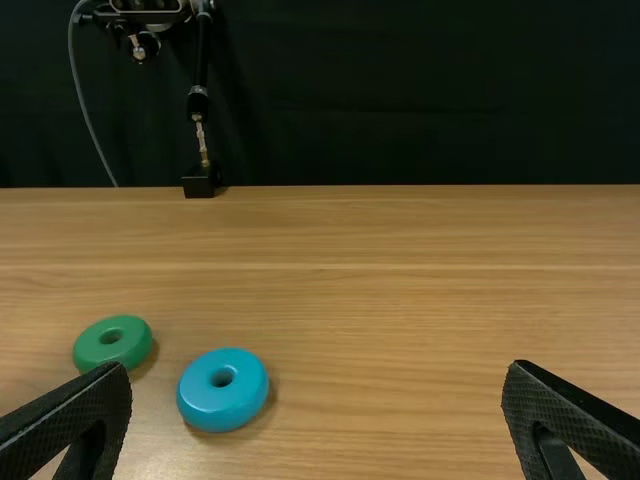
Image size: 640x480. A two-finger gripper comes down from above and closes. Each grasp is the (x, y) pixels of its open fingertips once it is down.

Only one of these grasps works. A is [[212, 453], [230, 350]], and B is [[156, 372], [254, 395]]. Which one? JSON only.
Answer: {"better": "A", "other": "finger_hits_object"}

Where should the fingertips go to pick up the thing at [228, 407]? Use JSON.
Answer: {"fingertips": [[164, 415], [282, 377]]}

